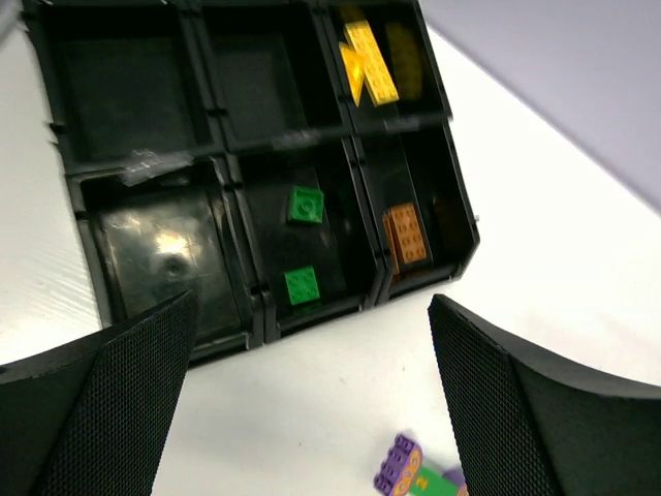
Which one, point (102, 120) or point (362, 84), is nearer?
point (102, 120)

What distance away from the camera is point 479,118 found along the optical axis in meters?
0.548

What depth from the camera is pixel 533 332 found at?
0.545 m

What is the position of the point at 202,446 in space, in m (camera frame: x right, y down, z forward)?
(-0.121, 0.188, 0.384)

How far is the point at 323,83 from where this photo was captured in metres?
0.393

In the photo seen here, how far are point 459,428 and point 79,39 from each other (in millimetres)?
449

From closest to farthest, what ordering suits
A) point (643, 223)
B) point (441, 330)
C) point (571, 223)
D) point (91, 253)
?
1. point (441, 330)
2. point (91, 253)
3. point (571, 223)
4. point (643, 223)

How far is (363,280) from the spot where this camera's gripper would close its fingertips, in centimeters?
26.5

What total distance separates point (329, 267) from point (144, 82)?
10.40 inches

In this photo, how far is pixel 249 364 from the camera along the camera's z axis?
1.336 ft

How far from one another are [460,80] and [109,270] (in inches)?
19.05

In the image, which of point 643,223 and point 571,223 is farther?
point 643,223

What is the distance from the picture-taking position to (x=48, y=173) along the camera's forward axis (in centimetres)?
36.0

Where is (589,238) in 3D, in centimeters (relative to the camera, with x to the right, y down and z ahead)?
(39.1, -1.9, 60.2)

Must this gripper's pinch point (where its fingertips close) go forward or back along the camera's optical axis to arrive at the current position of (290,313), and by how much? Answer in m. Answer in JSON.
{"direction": "forward", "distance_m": 0.244}

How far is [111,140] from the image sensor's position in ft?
1.234

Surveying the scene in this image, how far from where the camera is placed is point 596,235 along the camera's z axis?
609mm

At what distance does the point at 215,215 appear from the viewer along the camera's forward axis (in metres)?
0.395

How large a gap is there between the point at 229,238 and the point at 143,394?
0.257m

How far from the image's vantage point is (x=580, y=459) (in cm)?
6.2

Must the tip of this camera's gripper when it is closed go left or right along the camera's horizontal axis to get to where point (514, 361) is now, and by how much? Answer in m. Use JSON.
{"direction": "right", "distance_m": 0.045}

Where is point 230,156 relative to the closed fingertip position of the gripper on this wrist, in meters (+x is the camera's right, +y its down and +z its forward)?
(-0.077, -0.097, 0.190)

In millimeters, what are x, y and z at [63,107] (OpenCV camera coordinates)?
(-200, -107, 301)

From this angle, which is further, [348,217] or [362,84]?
[362,84]

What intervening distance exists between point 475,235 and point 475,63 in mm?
276

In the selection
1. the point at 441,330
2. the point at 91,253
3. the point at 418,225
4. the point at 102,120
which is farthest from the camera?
the point at 418,225

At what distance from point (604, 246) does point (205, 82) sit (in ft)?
1.999
